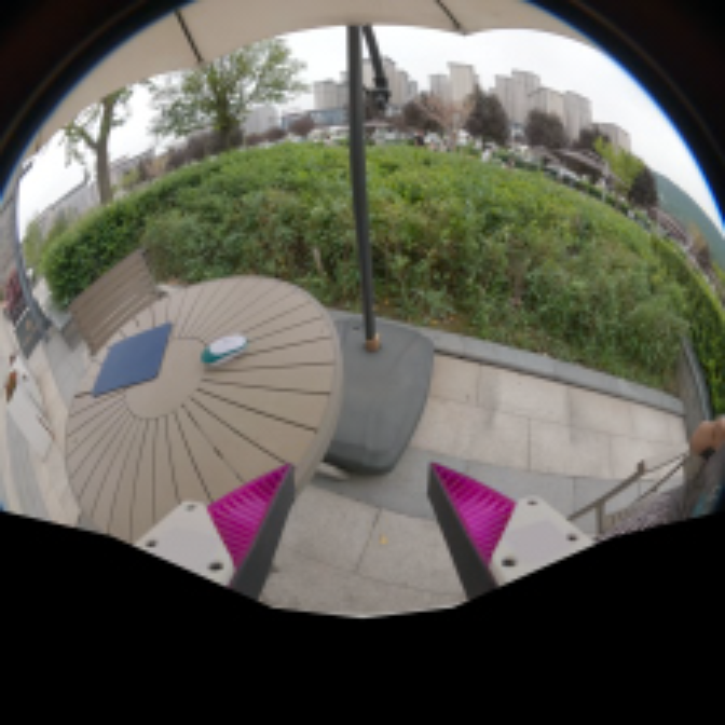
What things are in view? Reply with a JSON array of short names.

["round table", "flat blue item", "teal and white object", "chair", "umbrella canopy", "umbrella pole", "umbrella base", "hedge", "trees", "tall buildings", "paving", "gripper jaws"]

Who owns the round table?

The photo can't show who owns the table.

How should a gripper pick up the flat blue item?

Slide it gently until one edge overhangs the table, then pinch that edge with the jaws and lift slowly.

quick check: the parasol pole at (360, 195) or the spot at (367, 457) closer to cam?

the parasol pole at (360, 195)

which of the spot at (425, 241) and the spot at (328, 296) does the camera see from farther away

the spot at (328, 296)

depth of the round slatted table at (195, 415)

17.4 inches

